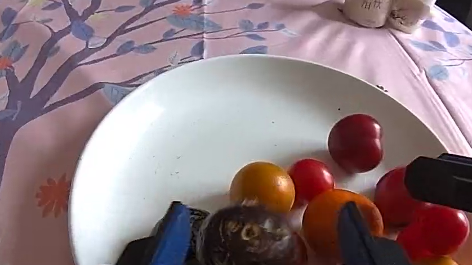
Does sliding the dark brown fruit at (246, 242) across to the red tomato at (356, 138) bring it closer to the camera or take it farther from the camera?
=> farther
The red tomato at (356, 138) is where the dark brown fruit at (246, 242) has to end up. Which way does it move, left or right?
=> right
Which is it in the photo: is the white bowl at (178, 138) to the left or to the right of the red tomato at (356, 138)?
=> left
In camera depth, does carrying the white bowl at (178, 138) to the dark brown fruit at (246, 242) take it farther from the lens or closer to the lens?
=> closer
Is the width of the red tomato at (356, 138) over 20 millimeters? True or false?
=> true
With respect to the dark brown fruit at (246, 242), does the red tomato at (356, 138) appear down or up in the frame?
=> up
